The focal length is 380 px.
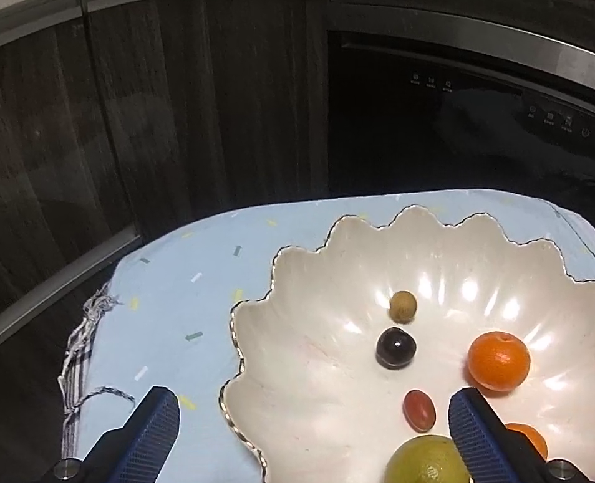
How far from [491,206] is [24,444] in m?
0.782

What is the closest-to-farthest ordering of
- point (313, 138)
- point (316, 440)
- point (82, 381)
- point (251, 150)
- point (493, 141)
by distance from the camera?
1. point (316, 440)
2. point (82, 381)
3. point (493, 141)
4. point (251, 150)
5. point (313, 138)

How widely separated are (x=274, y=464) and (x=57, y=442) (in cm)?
57.7

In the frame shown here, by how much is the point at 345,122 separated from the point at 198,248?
0.415 metres

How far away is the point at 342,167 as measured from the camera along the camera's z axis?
742 mm

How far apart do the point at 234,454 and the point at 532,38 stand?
0.562m

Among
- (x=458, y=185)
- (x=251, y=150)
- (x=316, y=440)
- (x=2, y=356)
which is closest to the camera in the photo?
(x=316, y=440)

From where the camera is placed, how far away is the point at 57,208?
418mm

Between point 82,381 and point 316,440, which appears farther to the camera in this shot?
point 82,381

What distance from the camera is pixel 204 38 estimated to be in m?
0.483

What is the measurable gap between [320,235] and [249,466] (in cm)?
24.5

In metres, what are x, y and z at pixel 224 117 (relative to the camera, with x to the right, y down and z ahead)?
(-0.115, -0.197, 0.574)

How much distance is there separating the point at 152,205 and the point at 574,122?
0.608 m

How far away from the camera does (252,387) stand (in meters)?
0.206

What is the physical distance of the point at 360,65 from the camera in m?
0.593

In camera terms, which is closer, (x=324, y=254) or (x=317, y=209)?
(x=324, y=254)

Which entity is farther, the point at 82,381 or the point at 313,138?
the point at 313,138

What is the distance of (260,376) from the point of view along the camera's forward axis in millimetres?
217

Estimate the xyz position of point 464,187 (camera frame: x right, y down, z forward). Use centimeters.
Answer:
(27.2, -9.4, 58.3)

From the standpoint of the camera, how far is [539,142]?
0.454m

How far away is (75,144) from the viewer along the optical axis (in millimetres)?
406

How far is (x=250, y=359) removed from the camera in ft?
0.716

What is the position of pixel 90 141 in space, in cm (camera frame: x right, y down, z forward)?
(-25.8, -13.3, 42.2)
